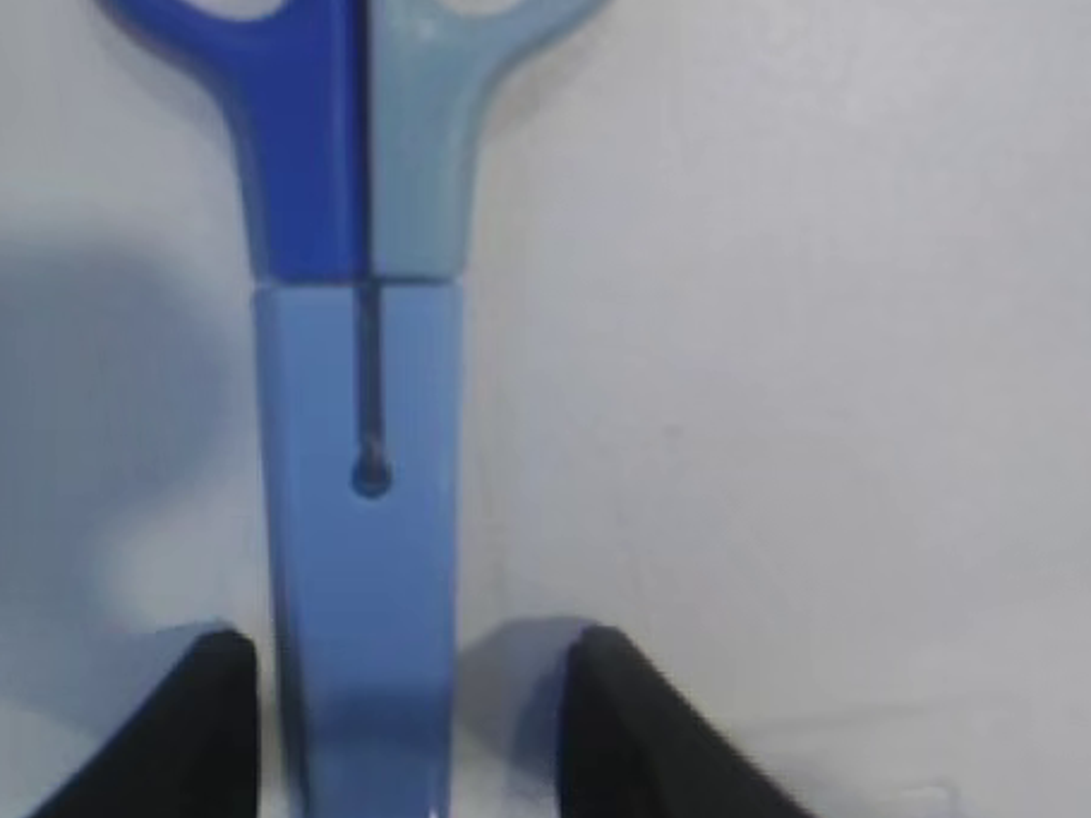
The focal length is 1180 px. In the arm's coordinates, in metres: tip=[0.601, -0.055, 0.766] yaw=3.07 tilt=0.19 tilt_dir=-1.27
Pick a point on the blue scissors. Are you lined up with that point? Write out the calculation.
Blue scissors: pixel (356, 92)
Going straight down, the gripper lands at: (409, 713)
Error right in the image ≈ -0.005 m
Error up in the image ≈ 0.062 m
Image right, in the arm's axes = (cos(yaw), sin(yaw)) = (cos(3.07), sin(3.07)) = (-0.997, 0.072)
Image up, in the arm's axes = (-sin(yaw), cos(yaw)) = (-0.072, -0.997)
Move = error right · image right + error up · image up = -0.005 · (-0.997, 0.072) + 0.062 · (-0.072, -0.997) = (0.001, -0.062) m
Target = tip + move = (0.601, -0.055) + (0.001, -0.062) = (0.602, -0.117) m
Length of the move = √(0.001² + (-0.062)²) = 0.062 m
Lined up (within 0.02 m)? 0.062 ≥ 0.02, so no
